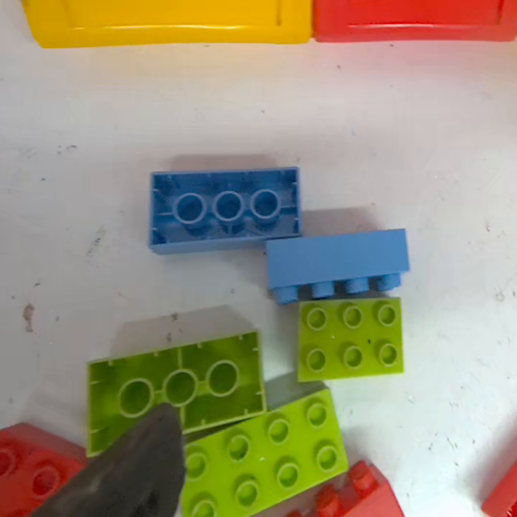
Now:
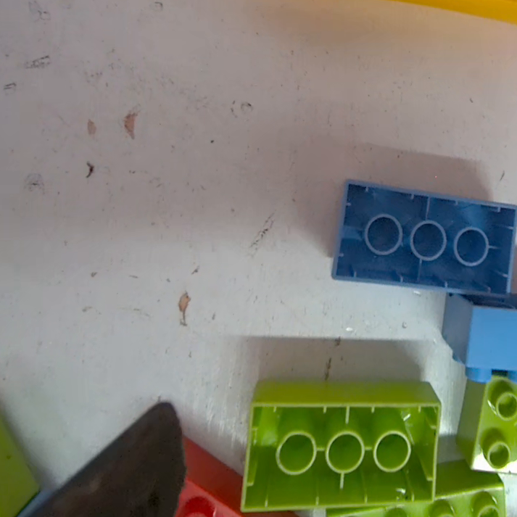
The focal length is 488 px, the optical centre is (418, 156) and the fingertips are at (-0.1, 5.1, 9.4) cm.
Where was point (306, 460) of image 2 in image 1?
[145, 402]
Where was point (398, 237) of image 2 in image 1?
[203, 208]
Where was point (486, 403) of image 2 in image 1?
[301, 324]
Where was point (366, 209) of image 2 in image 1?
[173, 192]
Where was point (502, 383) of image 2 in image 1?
[311, 304]
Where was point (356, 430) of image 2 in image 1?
[188, 367]
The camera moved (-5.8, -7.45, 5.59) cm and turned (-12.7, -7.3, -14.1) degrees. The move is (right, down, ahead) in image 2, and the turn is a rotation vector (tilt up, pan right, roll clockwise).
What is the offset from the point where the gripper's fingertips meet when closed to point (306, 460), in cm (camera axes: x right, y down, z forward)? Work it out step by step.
Same point in image 1: (145, 402)
Lens distortion: small
With the camera's turn undone = (145, 402) rotated by (12.7, 7.3, 14.1) degrees = (204, 213)
Shift in y = 213 - 460 = -247 px
Pixels from centre = 213 - 156 = 57 px
Depth = (focal length * move down - pixels from centre * move ahead) / shift = (488 * (-7.45) - 57 * 5.59) / (-247) = (-3635.6 - 318.63) / (-247) = -3954.23 / (-247) = 16.0 cm
Right of the camera ~ -3.7 cm
Down from the camera ~ 9.3 cm
From the fingertips = (right, down, depth) - fingertips = (-3.7, 9.3, 16.0) - (-0.1, 5.1, 9.4) = (-3.6, 4.2, 6.6) cm
Between the fingers? no
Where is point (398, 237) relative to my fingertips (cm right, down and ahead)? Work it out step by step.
Same point in image 1: (203, 208)
Lens distortion: small
With the camera's turn undone = (203, 208) rotated by (12.7, 7.3, 14.1) degrees = (278, 56)
Shift in y = 56 - 237 = -181 px
Pixels from centre = 56 - 156 = -100 px
Depth = (focal length * move down - pixels from centre * move ahead) / shift = (488 * (-7.45) - (-100) * 5.59) / (-181) = (-3635.6 - (-559)) / (-181) = -3076.6 / (-181) = 17.0 cm
Right of the camera = (x - centre x) * depth / focal length = (398 - 418) * 17.0 / 488 = -0.7 cm
Down from the camera = (y - centre y) * depth / focal length = (237 - 156) * 17.0 / 488 = 2.8 cm
From the fingertips = (right, down, depth) - fingertips = (-0.7, 2.8, 17.0) - (-0.1, 5.1, 9.4) = (-0.6, -2.3, 7.6) cm
Between the fingers? no
